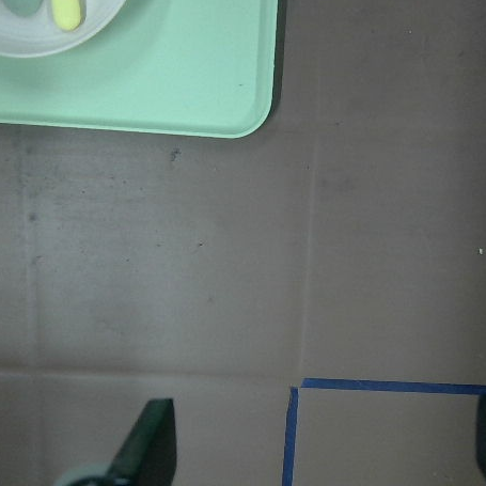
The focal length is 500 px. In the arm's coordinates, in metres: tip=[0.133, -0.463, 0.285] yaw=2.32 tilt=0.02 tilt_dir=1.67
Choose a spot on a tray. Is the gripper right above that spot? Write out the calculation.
Tray: at (183, 61)
Spot straight below the gripper: (297, 258)
Offset right in the picture ≈ -0.091 m
Offset up in the picture ≈ 0.171 m
Picture right, in the arm's axes = (cos(yaw), sin(yaw)) = (cos(2.32), sin(2.32)) = (-0.681, 0.732)
Picture up, in the arm's axes = (-sin(yaw), cos(yaw)) = (-0.732, -0.681)
Move = offset right × picture right + offset up × picture up = -0.091 × (-0.681, 0.732) + 0.171 × (-0.732, -0.681) = (-0.063, -0.183) m
Target = tip + move = (0.133, -0.463) + (-0.063, -0.183) = (0.070, -0.646) m
Distance to move = √((-0.063)² + (-0.183)²) = 0.194 m
Lined up (within 0.02 m)? 0.194 ≥ 0.02, so no
